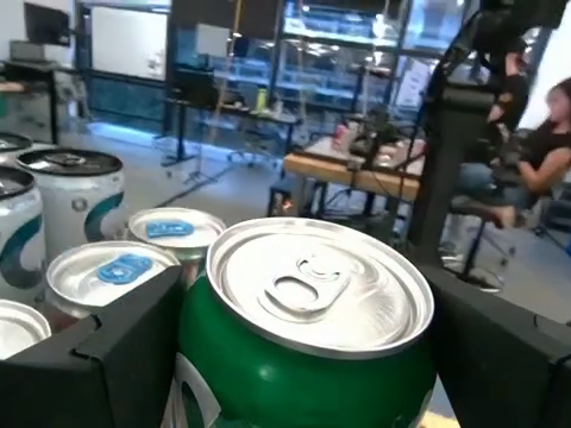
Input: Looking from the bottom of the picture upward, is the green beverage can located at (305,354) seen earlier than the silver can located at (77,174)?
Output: yes
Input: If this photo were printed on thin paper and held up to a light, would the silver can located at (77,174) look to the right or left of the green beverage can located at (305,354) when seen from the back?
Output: right
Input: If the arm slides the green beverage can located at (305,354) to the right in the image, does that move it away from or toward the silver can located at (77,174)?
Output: away from
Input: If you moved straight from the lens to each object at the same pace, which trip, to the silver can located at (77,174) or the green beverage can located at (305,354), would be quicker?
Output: the green beverage can
